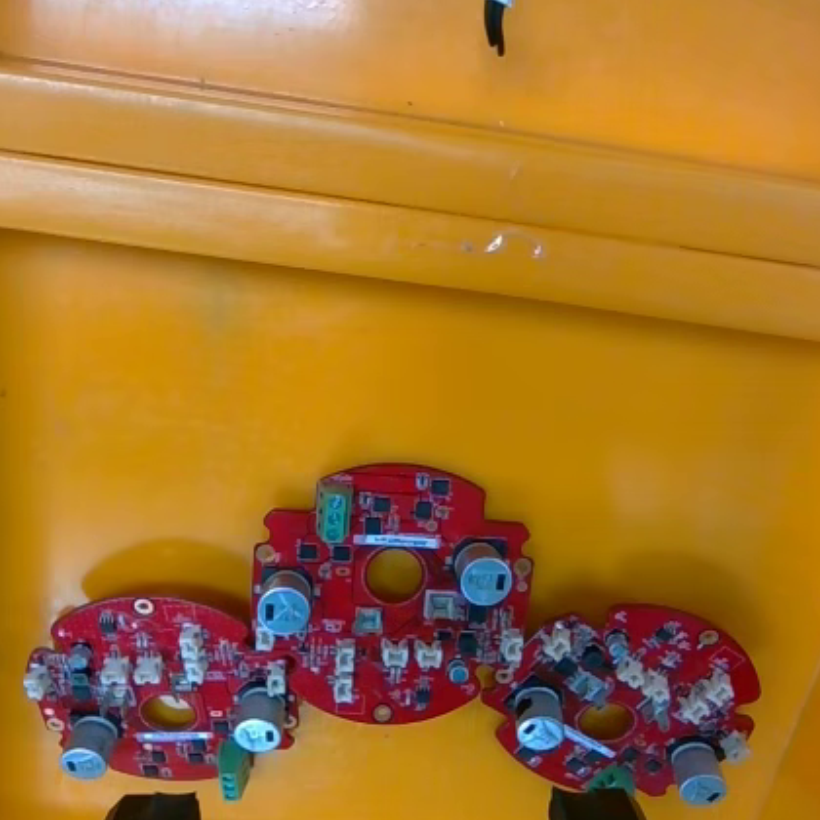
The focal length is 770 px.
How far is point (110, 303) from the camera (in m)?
0.229
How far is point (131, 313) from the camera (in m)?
0.230
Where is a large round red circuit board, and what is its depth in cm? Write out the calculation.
Location: (631, 692)
Opposite edges: (491, 688), (738, 707)
Size in pixels = √((738 − 491)² + (707 − 688)²) = 248 px
Physical size ≈ 8.6 cm
Depth = focal length × physical size / size in pixels = 770 × 8.6 / 248 = 26.7 cm
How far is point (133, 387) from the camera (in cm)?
23.9
